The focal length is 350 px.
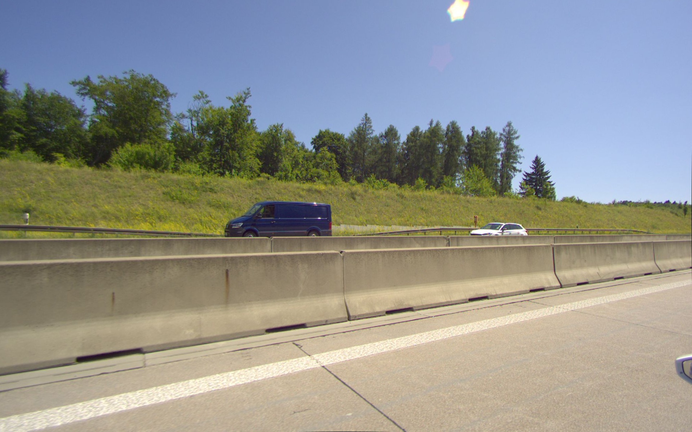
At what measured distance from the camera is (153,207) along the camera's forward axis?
26.5 metres

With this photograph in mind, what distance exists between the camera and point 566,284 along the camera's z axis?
833 cm

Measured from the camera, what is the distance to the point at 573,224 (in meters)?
46.5

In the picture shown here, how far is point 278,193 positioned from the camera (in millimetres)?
34321

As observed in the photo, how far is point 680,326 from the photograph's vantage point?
16.9 ft

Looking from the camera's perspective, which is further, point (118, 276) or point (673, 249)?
point (673, 249)

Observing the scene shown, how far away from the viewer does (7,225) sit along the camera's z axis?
1775cm

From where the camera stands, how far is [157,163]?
109ft

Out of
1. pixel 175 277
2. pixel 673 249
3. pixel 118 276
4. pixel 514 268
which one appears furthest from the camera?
pixel 673 249

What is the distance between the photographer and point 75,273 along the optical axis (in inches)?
149

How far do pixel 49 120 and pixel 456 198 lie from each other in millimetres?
64510

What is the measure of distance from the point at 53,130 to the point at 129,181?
43.8 metres

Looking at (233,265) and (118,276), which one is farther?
(233,265)

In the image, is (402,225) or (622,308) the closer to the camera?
(622,308)

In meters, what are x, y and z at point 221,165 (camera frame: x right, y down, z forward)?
(-18.60, -7.45, 51.72)

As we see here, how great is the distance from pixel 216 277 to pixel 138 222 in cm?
2168

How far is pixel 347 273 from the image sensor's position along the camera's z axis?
5625mm

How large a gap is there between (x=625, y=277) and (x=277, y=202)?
2760 centimetres

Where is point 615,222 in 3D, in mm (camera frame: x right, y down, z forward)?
(47240, 660, 62820)

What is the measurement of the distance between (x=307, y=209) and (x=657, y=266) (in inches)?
603

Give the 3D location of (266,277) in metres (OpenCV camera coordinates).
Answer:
(-1.13, 0.78, 4.90)

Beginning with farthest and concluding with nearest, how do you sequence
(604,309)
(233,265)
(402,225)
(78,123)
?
(78,123)
(402,225)
(604,309)
(233,265)

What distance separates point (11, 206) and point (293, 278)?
2654 cm
